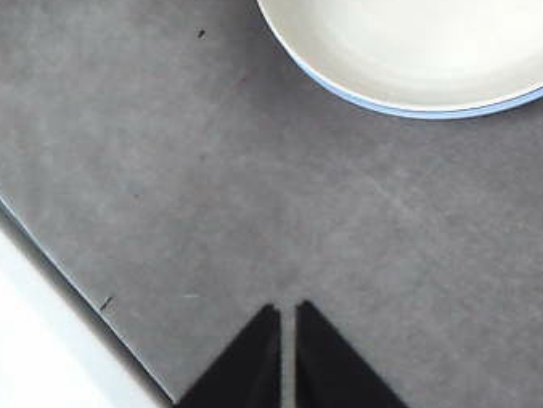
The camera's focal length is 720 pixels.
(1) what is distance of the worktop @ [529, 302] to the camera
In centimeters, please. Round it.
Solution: 31 centimeters
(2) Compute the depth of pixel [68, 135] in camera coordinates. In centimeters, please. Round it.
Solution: 42 centimeters
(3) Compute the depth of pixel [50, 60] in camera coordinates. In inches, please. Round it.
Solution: 17 inches
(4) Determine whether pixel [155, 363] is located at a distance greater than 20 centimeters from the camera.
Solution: yes
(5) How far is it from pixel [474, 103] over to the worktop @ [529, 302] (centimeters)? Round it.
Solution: 9 centimeters
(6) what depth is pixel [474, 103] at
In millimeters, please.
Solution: 314 millimeters
